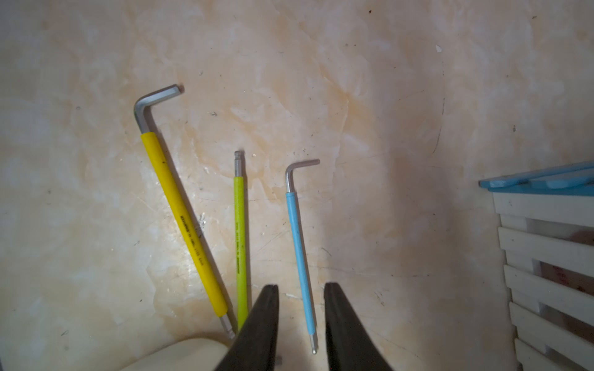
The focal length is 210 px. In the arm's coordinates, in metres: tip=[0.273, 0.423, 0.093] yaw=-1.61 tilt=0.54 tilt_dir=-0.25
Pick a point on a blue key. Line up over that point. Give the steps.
Blue key: at (297, 240)
Where the gripper would land: (287, 255)
Gap right in the picture ≈ 0.008 m
Gap up in the picture ≈ 0.012 m
Picture right, in the arm's axes = (cos(yaw), sin(yaw)) = (cos(-1.61), sin(-1.61)) = (-0.039, -0.999)
Picture up, in the arm's axes = (-sin(yaw), cos(yaw)) = (0.999, -0.039)
Move = gap right × picture right + gap up × picture up = 0.008 × (-0.039, -0.999) + 0.012 × (0.999, -0.039) = (0.012, -0.008) m
Target = tip + move = (0.273, 0.423) + (0.012, -0.008) = (0.285, 0.415) m
Length of the move = √(0.012² + (-0.008)²) = 0.014 m
Lined up already (within 0.02 m)? 0.014 < 0.02, so yes
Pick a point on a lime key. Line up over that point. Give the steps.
Lime key: at (241, 240)
Where the gripper would land: (287, 255)
Gap right in the picture ≈ -0.037 m
Gap up in the picture ≈ 0.014 m
Picture right, in the arm's axes = (cos(yaw), sin(yaw)) = (cos(-1.61), sin(-1.61)) = (-0.039, -0.999)
Picture up, in the arm's axes = (-sin(yaw), cos(yaw)) = (0.999, -0.039)
Move = gap right × picture right + gap up × picture up = -0.037 × (-0.039, -0.999) + 0.014 × (0.999, -0.039) = (0.015, 0.036) m
Target = tip + move = (0.273, 0.423) + (0.015, 0.036) = (0.288, 0.459) m
Length of the move = √(0.015² + 0.036²) = 0.039 m
Lined up already (within 0.02 m)? 0.039 ≥ 0.02, so no
